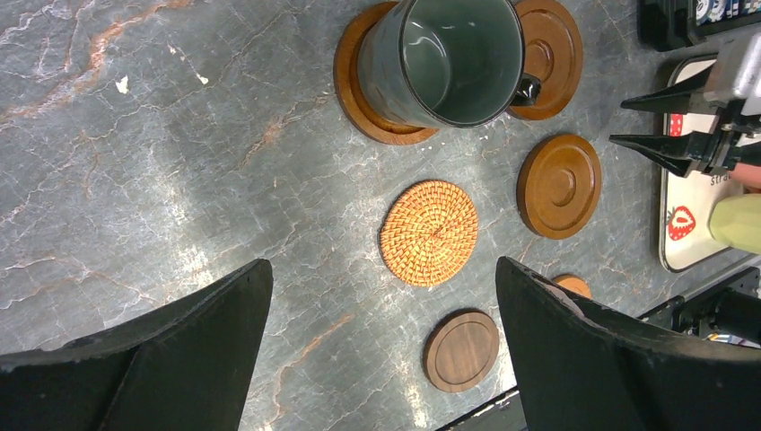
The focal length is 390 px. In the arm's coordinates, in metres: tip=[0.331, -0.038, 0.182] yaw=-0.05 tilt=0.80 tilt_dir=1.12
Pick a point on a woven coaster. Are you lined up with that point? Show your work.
Woven coaster: at (429, 233)
Going straight down, the gripper lands at: (302, 207)
Gap right in the image ≈ 0.113 m
Gap up in the image ≈ -0.028 m
Image right, in the arm's axes = (cos(yaw), sin(yaw)) = (cos(-0.05), sin(-0.05)) = (0.999, -0.050)
Image up, in the arm's axes = (-sin(yaw), cos(yaw)) = (0.050, 0.999)
Move = gap right × image right + gap up × image up = 0.113 × (0.999, -0.050) + (-0.028) × (0.050, 0.999) = (0.111, -0.034) m
Goal = tip + move = (0.331, -0.038) + (0.111, -0.034) = (0.442, -0.072) m
Distance to move = √(0.111² + (-0.034)²) = 0.116 m
Lined up (within 0.02 m)? 0.116 ≥ 0.02, so no
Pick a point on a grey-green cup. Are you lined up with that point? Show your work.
Grey-green cup: at (440, 67)
Going straight down, the gripper lands at: (302, 207)
Gap right in the image ≈ 0.113 m
Gap up in the image ≈ 0.112 m
Image right, in the arm's axes = (cos(yaw), sin(yaw)) = (cos(-0.05), sin(-0.05)) = (0.999, -0.050)
Image up, in the arm's axes = (-sin(yaw), cos(yaw)) = (0.050, 0.999)
Move = gap right × image right + gap up × image up = 0.113 × (0.999, -0.050) + 0.112 × (0.050, 0.999) = (0.118, 0.106) m
Goal = tip + move = (0.331, -0.038) + (0.118, 0.106) = (0.449, 0.068) m
Distance to move = √(0.118² + 0.106²) = 0.159 m
Lined up (within 0.02 m)? 0.159 ≥ 0.02, so no
